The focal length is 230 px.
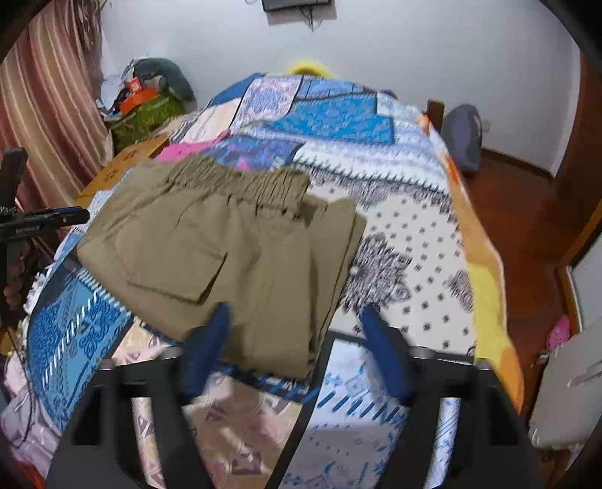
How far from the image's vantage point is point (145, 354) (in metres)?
0.12

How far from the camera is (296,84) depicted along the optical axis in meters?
0.59

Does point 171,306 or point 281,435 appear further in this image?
point 171,306

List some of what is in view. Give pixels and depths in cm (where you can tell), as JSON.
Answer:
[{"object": "green bag", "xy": [146, 117], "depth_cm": 115.7}, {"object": "wooden floor", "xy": [519, 211]}, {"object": "striped curtain", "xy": [48, 113]}]

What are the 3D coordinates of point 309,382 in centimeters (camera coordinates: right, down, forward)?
(1.0, 8.4, 13.1)

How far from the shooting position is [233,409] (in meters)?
0.11

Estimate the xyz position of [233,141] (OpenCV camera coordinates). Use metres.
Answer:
(-0.099, -0.178, 0.342)

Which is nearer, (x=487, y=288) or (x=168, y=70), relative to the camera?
(x=487, y=288)

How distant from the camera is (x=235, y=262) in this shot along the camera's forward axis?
0.17 m

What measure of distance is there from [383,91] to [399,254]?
0.78 meters

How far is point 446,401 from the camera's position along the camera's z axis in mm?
116

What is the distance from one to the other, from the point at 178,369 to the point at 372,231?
8.48 inches

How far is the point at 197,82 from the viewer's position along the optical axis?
1.29 metres

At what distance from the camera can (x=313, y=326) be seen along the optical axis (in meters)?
0.15

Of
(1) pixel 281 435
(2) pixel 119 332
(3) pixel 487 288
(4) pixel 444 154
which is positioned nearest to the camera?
(1) pixel 281 435

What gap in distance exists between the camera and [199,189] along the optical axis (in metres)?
0.23

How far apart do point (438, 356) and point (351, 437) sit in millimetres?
87

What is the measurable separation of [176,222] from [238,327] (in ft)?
0.37
